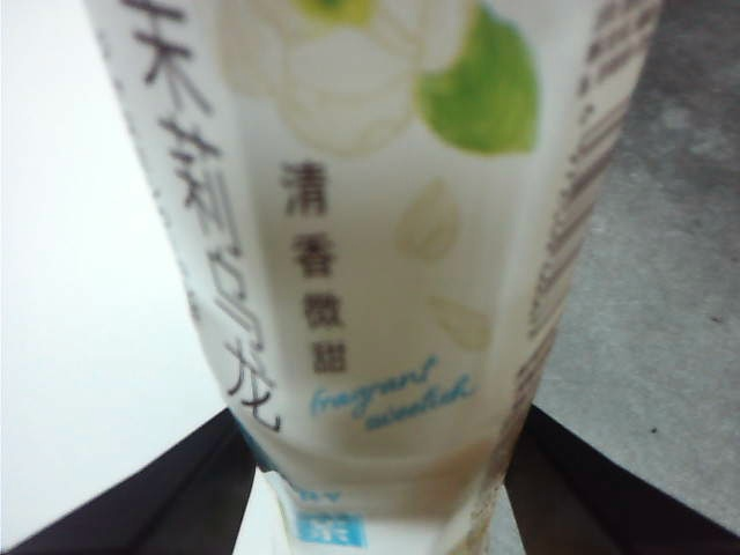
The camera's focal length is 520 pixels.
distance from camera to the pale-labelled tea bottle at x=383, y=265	5.3 cm
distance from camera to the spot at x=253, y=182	4.9 cm
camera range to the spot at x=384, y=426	6.8 cm
